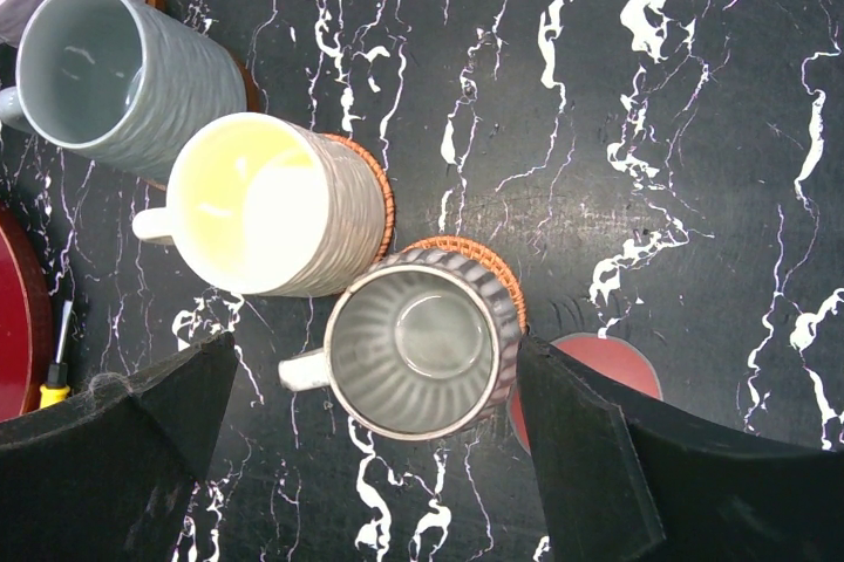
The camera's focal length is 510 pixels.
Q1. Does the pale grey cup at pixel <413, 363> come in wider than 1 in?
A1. yep

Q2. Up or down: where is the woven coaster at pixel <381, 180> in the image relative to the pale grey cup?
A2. up

